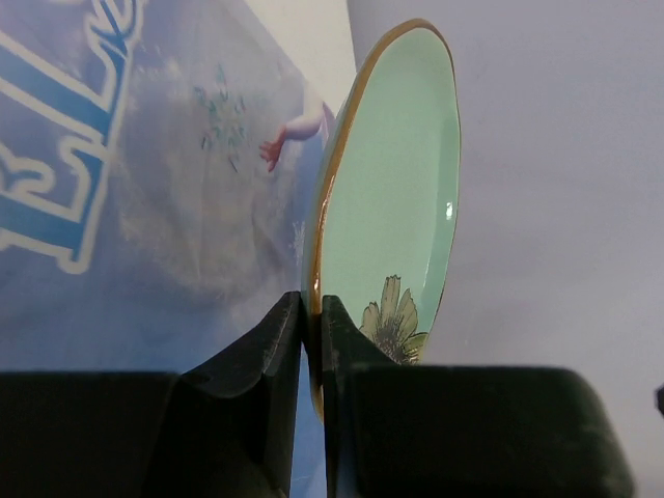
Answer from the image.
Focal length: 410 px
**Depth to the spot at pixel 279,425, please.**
9.6cm

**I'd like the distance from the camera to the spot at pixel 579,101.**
50.1cm

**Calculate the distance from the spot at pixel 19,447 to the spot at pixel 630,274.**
68.3cm

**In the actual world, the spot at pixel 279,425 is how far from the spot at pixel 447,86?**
19.8cm

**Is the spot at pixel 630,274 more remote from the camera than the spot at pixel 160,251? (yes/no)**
Yes

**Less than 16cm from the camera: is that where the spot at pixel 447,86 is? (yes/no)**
No

